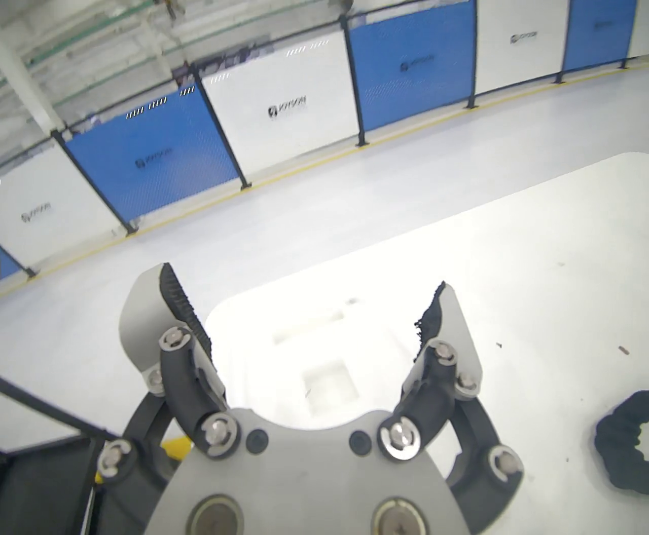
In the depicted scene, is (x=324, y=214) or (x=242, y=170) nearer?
(x=324, y=214)

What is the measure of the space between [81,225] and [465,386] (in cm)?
347.0

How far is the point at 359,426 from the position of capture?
0.062 metres

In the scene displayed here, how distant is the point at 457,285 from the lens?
13.13 inches

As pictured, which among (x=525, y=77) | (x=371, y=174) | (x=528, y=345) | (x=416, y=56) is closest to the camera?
(x=528, y=345)

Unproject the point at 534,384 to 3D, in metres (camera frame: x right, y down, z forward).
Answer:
(0.219, 0.110, 0.221)

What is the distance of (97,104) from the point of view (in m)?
2.292

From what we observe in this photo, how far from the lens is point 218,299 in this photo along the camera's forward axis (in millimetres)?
1409

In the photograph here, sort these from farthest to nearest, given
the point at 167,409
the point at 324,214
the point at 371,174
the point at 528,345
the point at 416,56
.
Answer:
the point at 416,56 > the point at 371,174 > the point at 324,214 > the point at 528,345 > the point at 167,409

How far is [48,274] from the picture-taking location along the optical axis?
2.461 metres

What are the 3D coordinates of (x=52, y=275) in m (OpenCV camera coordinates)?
(-2.721, 0.045, 2.381)

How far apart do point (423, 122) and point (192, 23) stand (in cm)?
278.4

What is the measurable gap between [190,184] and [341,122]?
171.6cm

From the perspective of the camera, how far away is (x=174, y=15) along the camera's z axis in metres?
2.324

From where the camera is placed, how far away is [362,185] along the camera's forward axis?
78.42 inches

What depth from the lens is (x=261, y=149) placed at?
8.135 feet

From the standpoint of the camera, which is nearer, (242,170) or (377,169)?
(377,169)

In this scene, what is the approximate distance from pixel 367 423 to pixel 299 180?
2514 millimetres

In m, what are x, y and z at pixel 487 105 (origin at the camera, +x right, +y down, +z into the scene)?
(2.080, -1.948, 2.683)

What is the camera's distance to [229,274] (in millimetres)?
1566

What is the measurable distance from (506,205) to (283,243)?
4.431 feet

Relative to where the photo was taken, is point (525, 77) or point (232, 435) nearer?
point (232, 435)

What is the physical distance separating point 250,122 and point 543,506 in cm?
279.7
